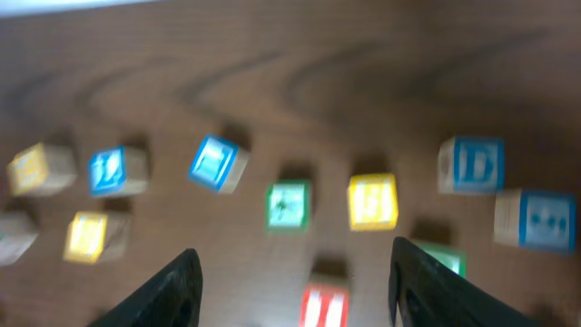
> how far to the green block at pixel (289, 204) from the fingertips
0.113 m
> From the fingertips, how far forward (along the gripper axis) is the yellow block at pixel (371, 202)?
0.098 m
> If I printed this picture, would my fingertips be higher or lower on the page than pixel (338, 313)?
higher
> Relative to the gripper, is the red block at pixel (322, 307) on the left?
no
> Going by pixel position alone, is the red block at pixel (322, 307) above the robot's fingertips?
no
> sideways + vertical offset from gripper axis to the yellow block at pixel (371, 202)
0.056 m right; 0.036 m down
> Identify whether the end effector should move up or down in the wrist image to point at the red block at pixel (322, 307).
down
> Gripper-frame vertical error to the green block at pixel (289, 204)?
0.042 m down
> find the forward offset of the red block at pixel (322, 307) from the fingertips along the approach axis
0.065 m
